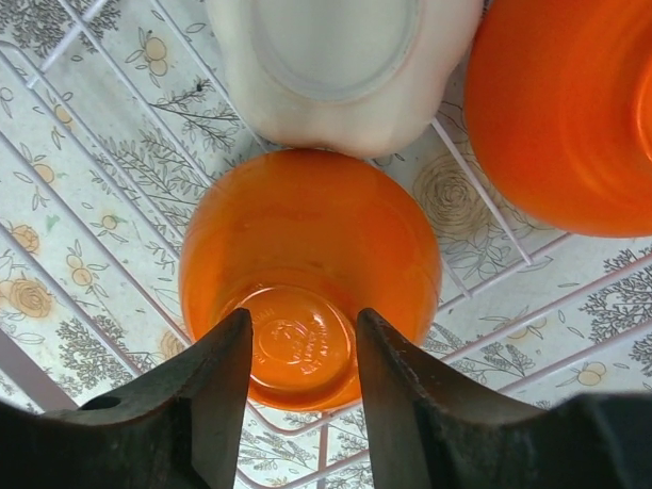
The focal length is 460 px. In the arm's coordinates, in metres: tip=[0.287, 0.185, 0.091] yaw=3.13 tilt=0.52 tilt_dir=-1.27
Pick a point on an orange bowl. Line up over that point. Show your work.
Orange bowl: at (307, 233)
Going straight down, the gripper lands at: (304, 313)
Gap right in the image ~ -0.001 m
Gap up in the image ~ 0.023 m
Image right, in the arm's axes = (cos(yaw), sin(yaw)) = (cos(3.13), sin(3.13)) = (-1.000, 0.012)
Image up, in the arm's axes = (-sin(yaw), cos(yaw)) = (-0.012, -1.000)
Move = gap right * image right + gap up * image up = -0.001 * (-1.000, 0.012) + 0.023 * (-0.012, -1.000) = (0.001, -0.023) m
Target = tip + move = (0.287, 0.185) + (0.001, -0.023) = (0.288, 0.162) m
Length of the move = sqrt(0.001**2 + (-0.023)**2) = 0.023 m
Lined up before the move (within 0.02 m)? 0.023 >= 0.02, so no
